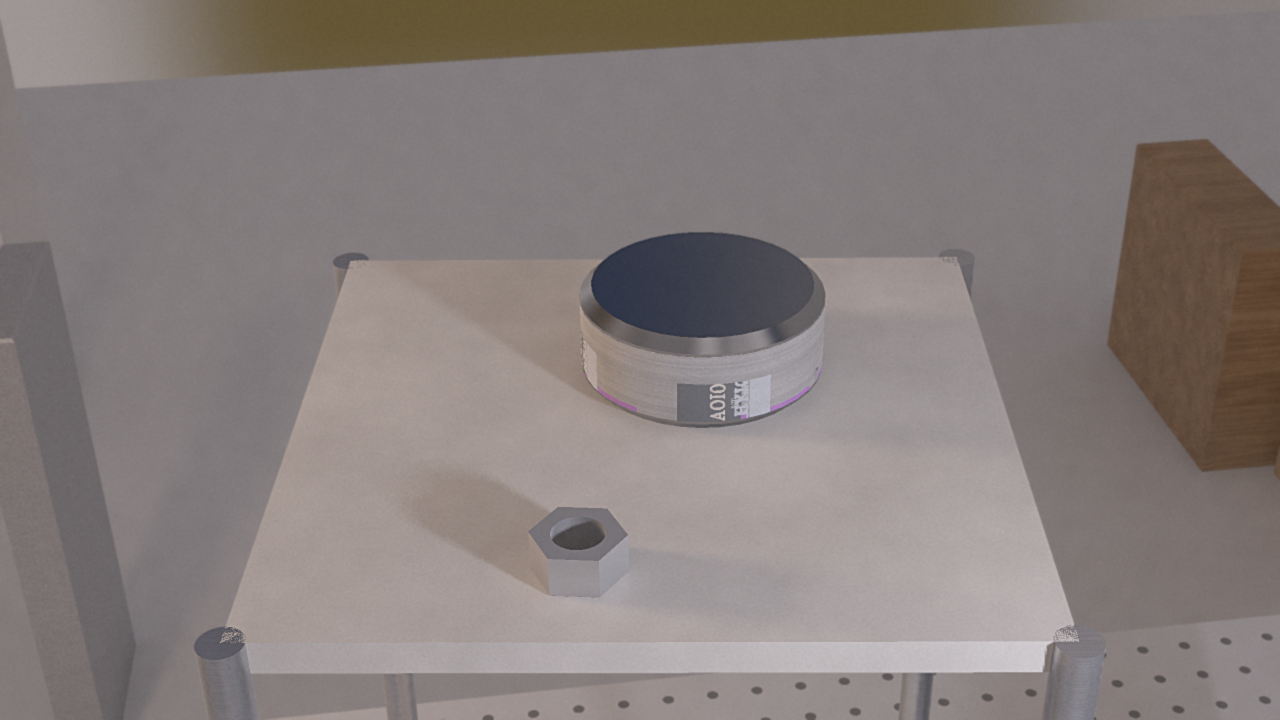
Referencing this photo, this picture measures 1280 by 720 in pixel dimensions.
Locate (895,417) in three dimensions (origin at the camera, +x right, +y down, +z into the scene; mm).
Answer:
(86, 19, 574)

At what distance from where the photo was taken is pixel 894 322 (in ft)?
2.066

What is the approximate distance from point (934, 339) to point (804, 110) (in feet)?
13.795

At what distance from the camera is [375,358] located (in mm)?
612

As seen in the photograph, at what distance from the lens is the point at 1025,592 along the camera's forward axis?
0.493m

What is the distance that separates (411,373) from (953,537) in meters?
0.203

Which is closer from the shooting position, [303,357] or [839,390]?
[839,390]

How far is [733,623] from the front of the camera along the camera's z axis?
0.483 meters

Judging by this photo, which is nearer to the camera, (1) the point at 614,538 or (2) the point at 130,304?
(1) the point at 614,538

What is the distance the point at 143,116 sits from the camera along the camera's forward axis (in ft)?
15.673

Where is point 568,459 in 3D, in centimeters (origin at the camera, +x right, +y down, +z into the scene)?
(-2.3, 3.3, 55.5)

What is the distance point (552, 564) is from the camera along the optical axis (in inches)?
19.23

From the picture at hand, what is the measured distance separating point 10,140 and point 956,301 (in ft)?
9.390

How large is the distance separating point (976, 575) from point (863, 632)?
0.044 m

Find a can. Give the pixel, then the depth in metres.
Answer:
(702, 329), 0.557 metres

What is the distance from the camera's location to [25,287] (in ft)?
7.583

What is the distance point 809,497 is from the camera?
0.535m

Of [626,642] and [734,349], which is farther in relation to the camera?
[734,349]
